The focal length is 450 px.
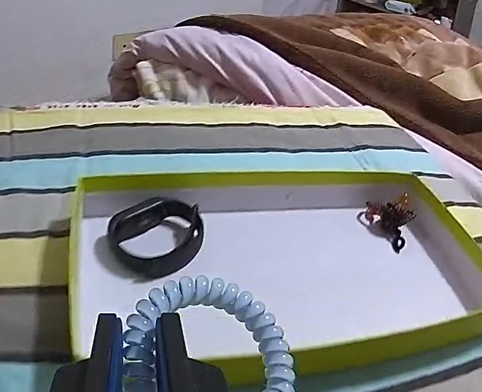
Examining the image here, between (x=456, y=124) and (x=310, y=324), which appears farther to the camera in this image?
(x=456, y=124)

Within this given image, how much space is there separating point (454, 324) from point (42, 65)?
1.338m

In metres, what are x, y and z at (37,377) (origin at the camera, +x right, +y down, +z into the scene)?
(-0.099, 0.092, 0.195)

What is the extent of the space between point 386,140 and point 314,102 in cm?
17.3

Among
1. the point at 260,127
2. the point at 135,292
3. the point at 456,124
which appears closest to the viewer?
the point at 135,292

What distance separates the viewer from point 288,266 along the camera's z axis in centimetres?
29.9

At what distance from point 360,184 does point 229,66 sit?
15.57 inches

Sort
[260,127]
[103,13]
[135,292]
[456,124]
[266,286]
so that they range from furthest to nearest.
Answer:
[103,13], [456,124], [260,127], [266,286], [135,292]

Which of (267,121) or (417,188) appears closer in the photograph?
(417,188)

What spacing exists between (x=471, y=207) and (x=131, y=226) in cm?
32.9

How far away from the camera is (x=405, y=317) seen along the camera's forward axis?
0.276m

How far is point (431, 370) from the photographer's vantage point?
247mm

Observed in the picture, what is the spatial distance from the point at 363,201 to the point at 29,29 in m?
1.177

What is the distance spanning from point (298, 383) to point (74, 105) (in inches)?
14.06

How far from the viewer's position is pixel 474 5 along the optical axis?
86.63 inches

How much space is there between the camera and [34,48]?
120.2 cm

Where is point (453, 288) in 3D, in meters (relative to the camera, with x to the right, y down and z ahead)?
(0.164, 0.066, 0.310)

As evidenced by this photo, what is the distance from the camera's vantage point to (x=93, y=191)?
0.296 metres

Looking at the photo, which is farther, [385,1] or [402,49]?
[385,1]

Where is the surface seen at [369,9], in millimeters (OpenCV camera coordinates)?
(780, -1050, 2361)

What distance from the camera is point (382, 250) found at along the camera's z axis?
0.331 m

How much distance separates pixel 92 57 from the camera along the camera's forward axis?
138.1 centimetres

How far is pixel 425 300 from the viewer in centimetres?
29.3
